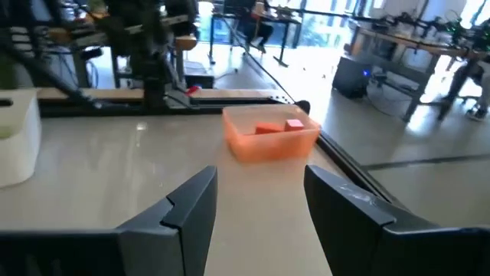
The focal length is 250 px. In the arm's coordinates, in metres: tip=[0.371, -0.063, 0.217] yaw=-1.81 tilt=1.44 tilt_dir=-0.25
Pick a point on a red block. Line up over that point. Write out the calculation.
Red block: at (264, 127)
Going straight down, the gripper lands: below the picture
Offset right in the picture ≈ 0.052 m
Offset up in the picture ≈ 0.398 m
Picture right, in the arm's axes = (cos(yaw), sin(yaw)) = (cos(-1.81), sin(-1.81)) = (-0.237, -0.972)
Picture up, in the arm's axes = (-sin(yaw), cos(yaw)) = (0.972, -0.237)
Move = offset right × picture right + offset up × picture up = 0.052 × (-0.237, -0.972) + 0.398 × (0.972, -0.237) = (0.375, -0.145) m
New position = tip + move = (0.371, -0.063) + (0.375, -0.145) = (0.746, -0.208) m
Length of the move = √(0.375² + (-0.145)²) = 0.402 m
Lined up to begin with (within 0.02 m)? 0.402 ≥ 0.02, so no
